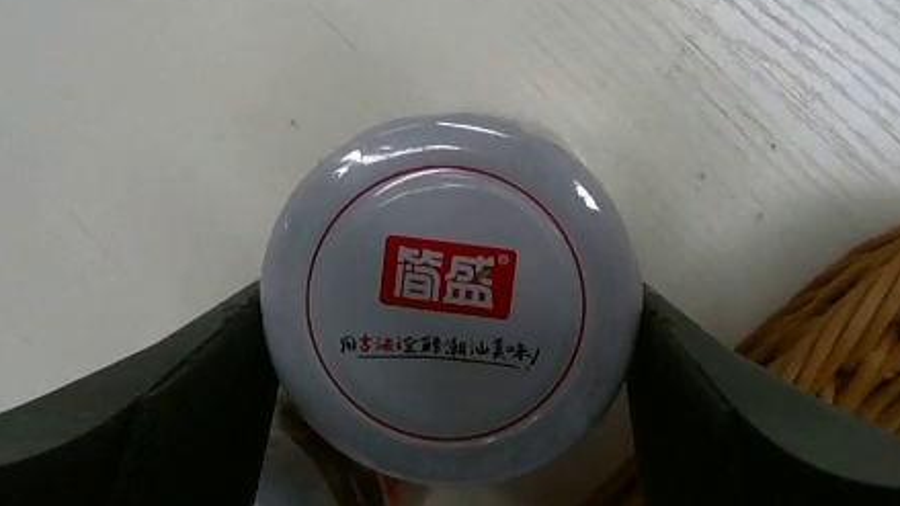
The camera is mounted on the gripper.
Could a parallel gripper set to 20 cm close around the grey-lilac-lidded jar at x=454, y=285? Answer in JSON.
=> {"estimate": true}
